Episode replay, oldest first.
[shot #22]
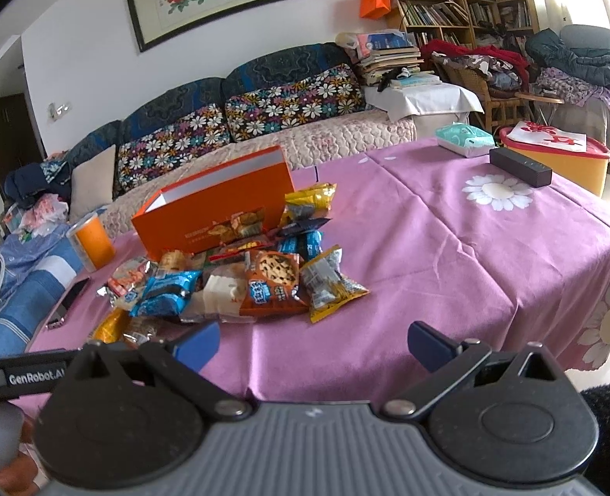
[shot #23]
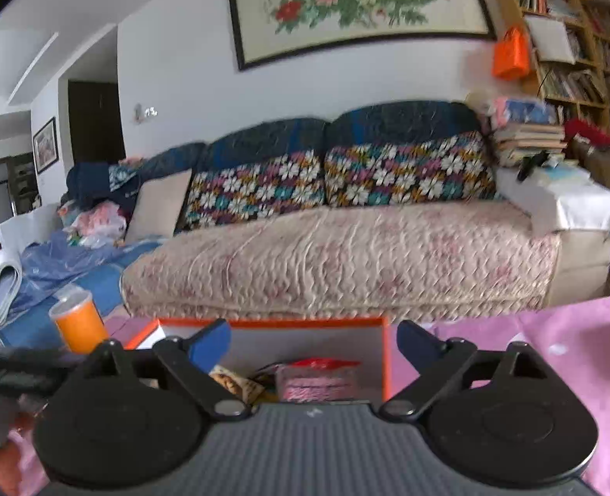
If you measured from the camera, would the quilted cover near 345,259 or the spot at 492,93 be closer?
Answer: The quilted cover near 345,259
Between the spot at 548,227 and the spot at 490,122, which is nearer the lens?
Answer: The spot at 548,227
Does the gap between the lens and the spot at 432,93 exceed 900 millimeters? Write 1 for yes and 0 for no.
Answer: 1
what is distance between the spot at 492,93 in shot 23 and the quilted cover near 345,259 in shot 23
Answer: ~1462 millimeters
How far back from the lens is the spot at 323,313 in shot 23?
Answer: ~787 millimeters
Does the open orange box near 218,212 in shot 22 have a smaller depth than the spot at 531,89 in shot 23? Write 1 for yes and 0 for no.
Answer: 1
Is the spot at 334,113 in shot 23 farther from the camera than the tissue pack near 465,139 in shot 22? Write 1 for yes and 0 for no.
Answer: 1
